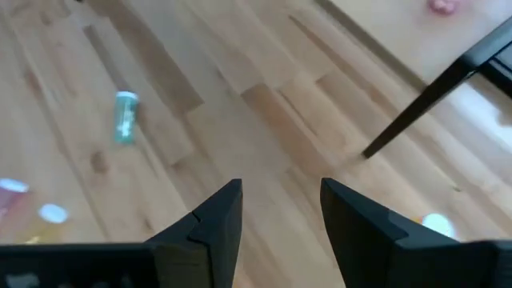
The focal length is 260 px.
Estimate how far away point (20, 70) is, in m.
0.377
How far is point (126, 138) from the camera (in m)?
0.326
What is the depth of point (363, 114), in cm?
33.5
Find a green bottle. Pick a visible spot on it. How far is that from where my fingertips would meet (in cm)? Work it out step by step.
Where the fingertips would meet: pixel (285, 188), depth ≈ 10.9 cm
Green bottle: pixel (126, 98), depth ≈ 33.0 cm
Forward = object depth - fingertip depth = 33.0 - 10.9 = 22.1 cm
Right of the fingertips ≈ -18.2 cm
Down from the fingertips ≈ -7.7 cm
Straight-line distance = √(forward² + right² + down²) = √(22.1² + (-18.2)² + (-7.7)²) = 29.6 cm
